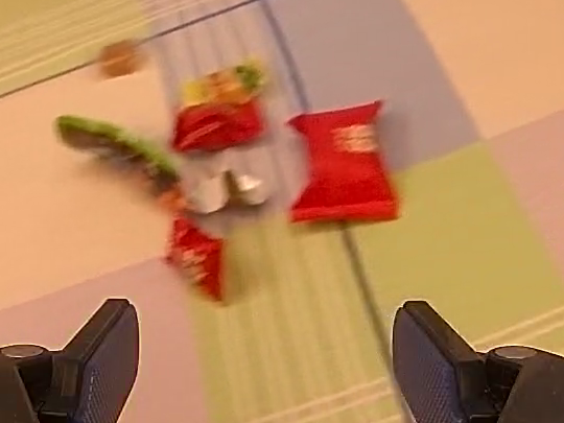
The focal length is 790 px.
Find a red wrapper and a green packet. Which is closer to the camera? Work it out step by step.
Red wrapper: at (342, 166), depth ≈ 35.1 cm
Green packet: at (117, 145), depth ≈ 38.7 cm
Depths: 35.1 < 38.7
Closer to the camera: red wrapper
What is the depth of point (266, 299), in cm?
33.3
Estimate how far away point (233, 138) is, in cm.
40.0
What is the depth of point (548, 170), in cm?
34.2
